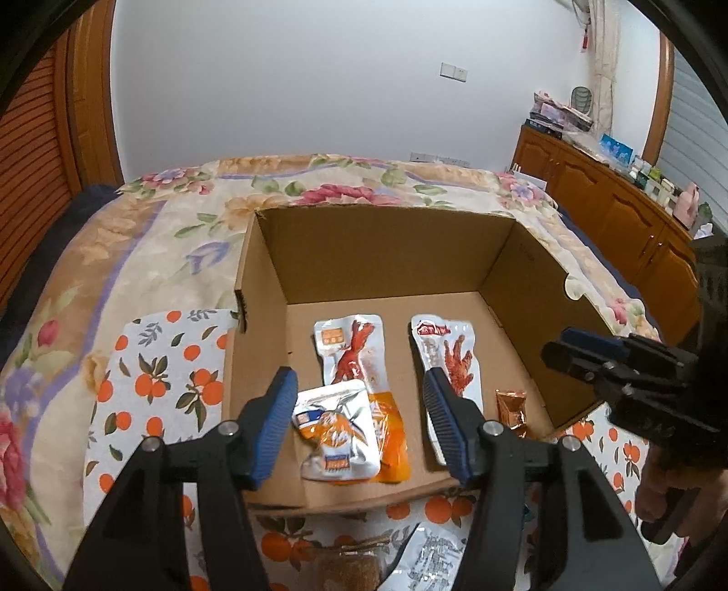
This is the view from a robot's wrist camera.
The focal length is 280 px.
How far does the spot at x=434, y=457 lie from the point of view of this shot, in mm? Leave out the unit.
219
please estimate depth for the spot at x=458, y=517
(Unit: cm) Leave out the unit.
17.8
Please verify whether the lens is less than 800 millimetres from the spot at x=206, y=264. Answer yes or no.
yes
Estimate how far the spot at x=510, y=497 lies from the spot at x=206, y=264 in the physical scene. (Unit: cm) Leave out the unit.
46.8
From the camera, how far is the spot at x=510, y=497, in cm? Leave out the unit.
4.8
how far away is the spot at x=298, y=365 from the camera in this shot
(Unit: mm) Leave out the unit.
271
